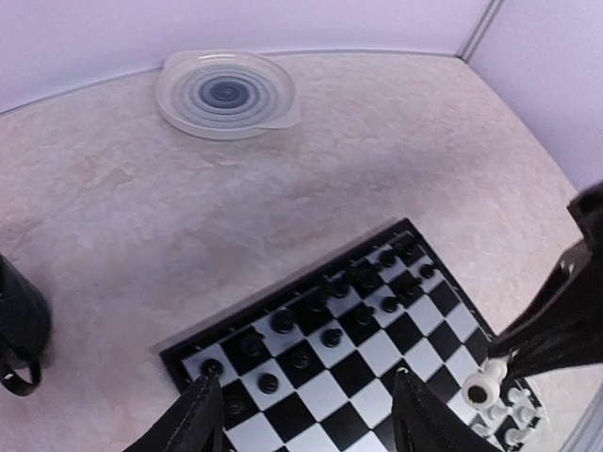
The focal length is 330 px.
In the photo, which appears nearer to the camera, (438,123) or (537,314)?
(537,314)

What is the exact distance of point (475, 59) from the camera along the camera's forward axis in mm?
737

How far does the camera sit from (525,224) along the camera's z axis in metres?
0.427

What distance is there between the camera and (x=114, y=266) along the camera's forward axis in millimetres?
272

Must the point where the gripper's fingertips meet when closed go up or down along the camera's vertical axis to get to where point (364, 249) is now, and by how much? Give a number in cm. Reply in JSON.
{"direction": "up", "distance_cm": 2.9}

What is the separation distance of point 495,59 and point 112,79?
2.793 feet

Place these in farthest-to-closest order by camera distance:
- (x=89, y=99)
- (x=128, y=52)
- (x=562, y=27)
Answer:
(x=562, y=27)
(x=128, y=52)
(x=89, y=99)

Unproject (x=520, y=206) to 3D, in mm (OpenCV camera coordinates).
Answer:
(343, -31, 447)

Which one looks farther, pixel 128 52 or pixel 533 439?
pixel 128 52

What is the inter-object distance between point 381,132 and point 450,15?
1.494ft

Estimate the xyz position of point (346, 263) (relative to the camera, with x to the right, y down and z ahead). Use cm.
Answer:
(4.1, 3.4, 30.8)

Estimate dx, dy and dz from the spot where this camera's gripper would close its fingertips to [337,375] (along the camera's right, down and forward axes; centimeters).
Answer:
(2.7, 7.0, 15.7)

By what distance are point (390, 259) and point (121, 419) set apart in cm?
28.2

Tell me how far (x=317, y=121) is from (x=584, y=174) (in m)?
0.632

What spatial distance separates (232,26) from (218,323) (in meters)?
0.446

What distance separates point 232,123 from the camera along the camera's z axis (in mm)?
381

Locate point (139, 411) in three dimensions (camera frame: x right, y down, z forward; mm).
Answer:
(-130, 147, 215)

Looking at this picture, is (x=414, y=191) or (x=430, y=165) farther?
(x=430, y=165)

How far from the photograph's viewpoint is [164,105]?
14.48 inches

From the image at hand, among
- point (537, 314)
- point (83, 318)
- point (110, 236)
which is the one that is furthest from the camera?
point (110, 236)

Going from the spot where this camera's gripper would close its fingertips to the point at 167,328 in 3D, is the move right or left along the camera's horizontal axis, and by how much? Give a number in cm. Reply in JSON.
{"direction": "left", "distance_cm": 11.6}

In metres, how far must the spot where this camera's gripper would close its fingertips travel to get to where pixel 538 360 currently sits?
0.123

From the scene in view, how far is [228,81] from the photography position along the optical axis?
424 millimetres

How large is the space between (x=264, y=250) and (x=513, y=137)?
0.555 metres

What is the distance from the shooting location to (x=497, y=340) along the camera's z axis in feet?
0.480

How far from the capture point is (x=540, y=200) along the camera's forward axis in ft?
1.549

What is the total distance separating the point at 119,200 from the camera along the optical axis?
1.009 ft
